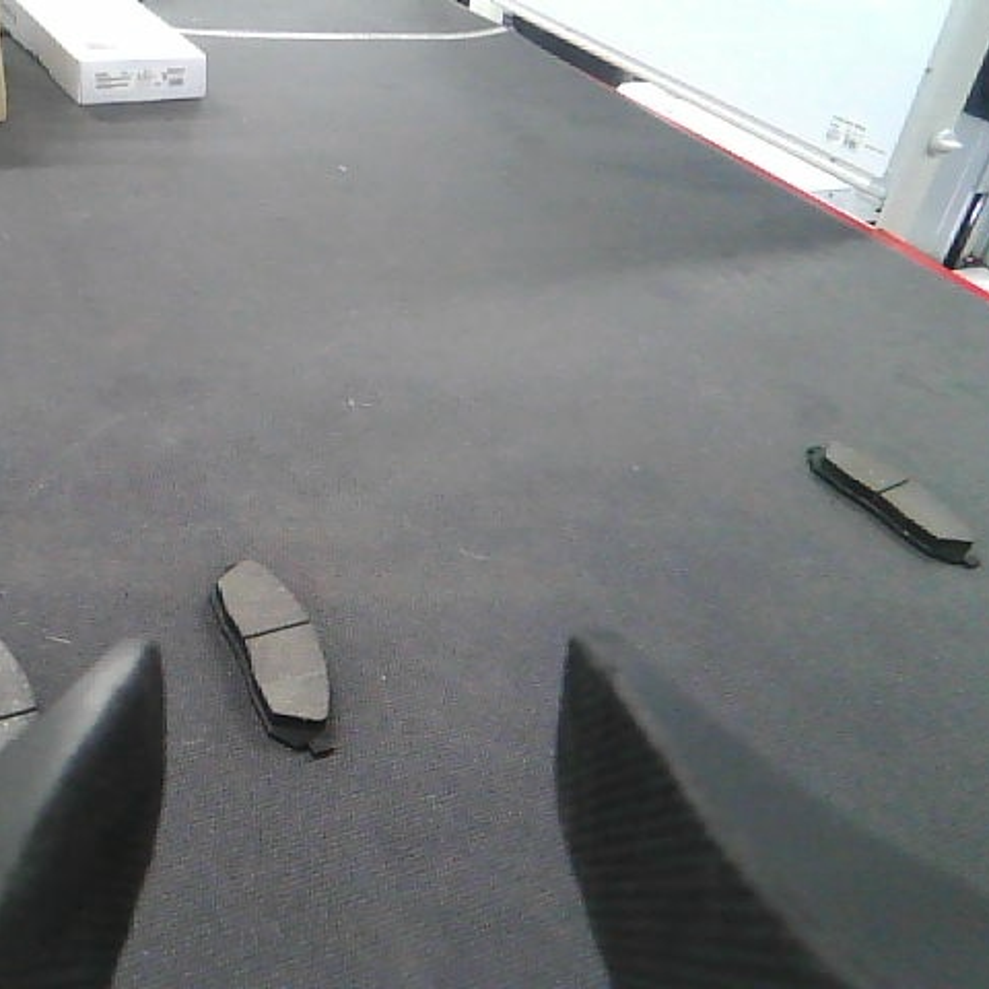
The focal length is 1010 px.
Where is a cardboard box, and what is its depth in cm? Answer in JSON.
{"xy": [110, 50], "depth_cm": 105.4}
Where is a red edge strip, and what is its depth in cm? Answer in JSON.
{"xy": [893, 242], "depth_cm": 97.4}
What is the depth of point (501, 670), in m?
0.470
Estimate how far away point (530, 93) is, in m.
1.262
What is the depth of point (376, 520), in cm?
54.7
